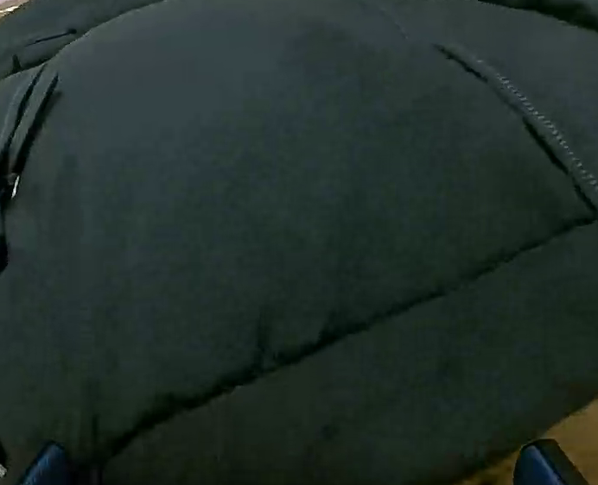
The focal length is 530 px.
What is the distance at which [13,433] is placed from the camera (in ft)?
0.35

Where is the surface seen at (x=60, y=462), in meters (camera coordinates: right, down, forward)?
(-0.049, 0.045, 0.095)

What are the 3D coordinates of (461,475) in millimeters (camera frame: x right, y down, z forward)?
(34, 48, 99)

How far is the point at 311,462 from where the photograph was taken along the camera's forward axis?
0.10m

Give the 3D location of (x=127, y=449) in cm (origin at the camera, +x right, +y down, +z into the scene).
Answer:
(-3.7, 4.3, 10.3)

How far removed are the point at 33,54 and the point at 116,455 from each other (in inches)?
11.21

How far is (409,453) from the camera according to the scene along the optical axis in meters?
0.10

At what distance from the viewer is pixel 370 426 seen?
0.10m

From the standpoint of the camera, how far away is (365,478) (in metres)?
0.10

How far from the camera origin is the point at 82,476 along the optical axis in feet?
0.33

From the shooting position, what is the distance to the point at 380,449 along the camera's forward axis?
10.1 centimetres

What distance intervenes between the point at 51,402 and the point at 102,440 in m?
0.02

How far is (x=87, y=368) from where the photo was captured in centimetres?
11.1

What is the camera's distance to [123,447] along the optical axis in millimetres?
105

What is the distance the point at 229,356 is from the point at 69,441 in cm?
4.1
